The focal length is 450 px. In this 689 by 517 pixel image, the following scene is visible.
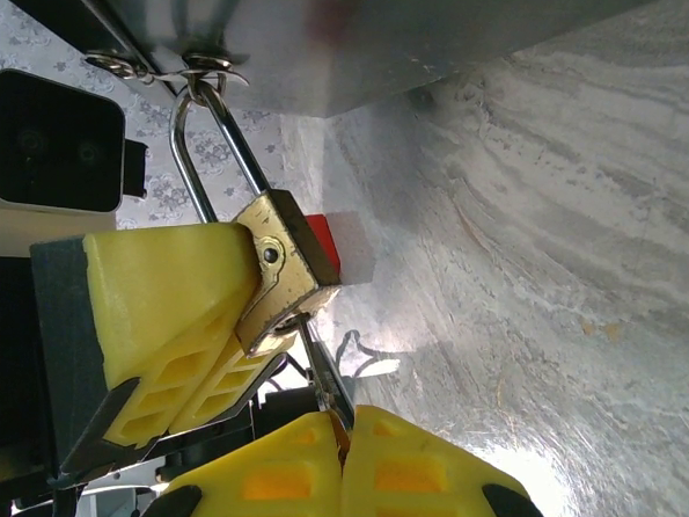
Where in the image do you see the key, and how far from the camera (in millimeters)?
(321, 380), 97 millimeters

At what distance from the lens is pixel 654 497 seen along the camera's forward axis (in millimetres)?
94

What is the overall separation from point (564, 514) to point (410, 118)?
0.151m

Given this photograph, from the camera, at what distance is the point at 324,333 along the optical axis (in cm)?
45.6

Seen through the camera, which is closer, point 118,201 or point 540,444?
point 540,444

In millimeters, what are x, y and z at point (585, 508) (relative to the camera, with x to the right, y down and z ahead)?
(61, 63, 114)

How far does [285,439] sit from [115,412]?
0.046 meters

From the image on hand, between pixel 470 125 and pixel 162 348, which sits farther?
pixel 470 125

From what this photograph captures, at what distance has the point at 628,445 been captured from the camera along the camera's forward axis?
0.099 m

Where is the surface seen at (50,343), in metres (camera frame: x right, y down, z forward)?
(-0.073, 0.021, 0.109)

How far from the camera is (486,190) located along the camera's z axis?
0.143 m

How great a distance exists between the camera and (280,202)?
9.7 cm

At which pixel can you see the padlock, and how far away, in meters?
[279, 257], 0.094 meters

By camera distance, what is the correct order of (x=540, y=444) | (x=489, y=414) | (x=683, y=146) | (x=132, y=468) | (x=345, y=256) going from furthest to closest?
(x=132, y=468)
(x=345, y=256)
(x=489, y=414)
(x=540, y=444)
(x=683, y=146)

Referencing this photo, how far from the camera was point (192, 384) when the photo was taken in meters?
0.111

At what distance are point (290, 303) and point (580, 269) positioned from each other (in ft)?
0.226

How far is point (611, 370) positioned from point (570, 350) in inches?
0.51

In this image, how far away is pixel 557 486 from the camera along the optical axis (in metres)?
0.124

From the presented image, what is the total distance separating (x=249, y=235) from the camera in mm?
98
